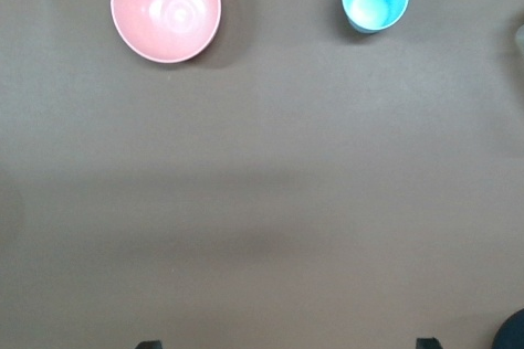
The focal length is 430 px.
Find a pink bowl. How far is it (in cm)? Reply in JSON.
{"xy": [166, 2], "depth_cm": 56.2}
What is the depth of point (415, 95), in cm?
58.9
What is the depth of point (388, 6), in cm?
55.4
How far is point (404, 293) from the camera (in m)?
0.64
